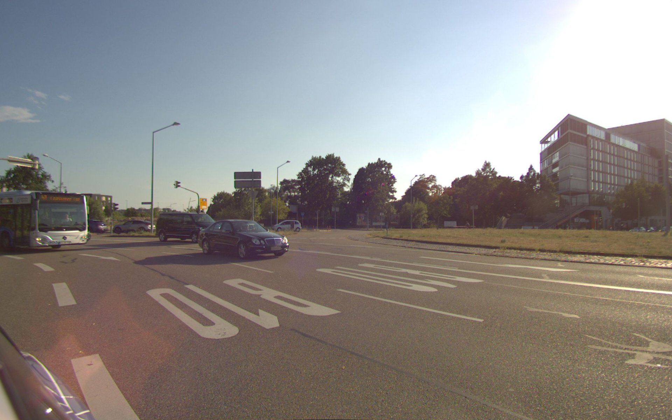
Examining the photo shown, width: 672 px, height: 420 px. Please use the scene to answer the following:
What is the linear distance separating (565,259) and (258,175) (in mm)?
20243

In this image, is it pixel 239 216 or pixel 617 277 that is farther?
pixel 239 216

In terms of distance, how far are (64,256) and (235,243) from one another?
346 inches

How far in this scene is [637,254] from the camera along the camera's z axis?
1180 cm

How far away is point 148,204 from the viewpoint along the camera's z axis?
33.0 meters

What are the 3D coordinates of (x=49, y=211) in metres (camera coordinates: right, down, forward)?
(-14.53, 0.16, 18.06)

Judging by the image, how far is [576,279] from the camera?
27.1 feet

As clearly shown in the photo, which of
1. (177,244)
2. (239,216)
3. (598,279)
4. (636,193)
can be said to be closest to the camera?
(598,279)

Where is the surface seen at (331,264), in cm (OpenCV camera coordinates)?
(1, 175, 1144)

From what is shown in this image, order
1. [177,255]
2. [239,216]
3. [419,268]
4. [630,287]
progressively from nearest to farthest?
[630,287]
[419,268]
[177,255]
[239,216]

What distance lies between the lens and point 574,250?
13.1m

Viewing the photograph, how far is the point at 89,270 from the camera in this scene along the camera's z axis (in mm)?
10639

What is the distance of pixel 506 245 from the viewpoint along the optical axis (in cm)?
1538

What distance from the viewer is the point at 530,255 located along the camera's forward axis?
12.5 metres

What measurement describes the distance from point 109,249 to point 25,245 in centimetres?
365

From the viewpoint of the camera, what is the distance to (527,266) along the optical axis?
1041 centimetres

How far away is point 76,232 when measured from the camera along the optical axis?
18870 millimetres

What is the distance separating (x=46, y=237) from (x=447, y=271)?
63.3 ft

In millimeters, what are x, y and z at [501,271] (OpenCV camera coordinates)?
(4543, 1629, 9317)

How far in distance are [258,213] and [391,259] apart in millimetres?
49543

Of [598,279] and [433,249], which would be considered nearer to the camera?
[598,279]

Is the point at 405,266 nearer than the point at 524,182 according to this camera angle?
Yes

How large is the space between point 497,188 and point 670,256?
58.5 m
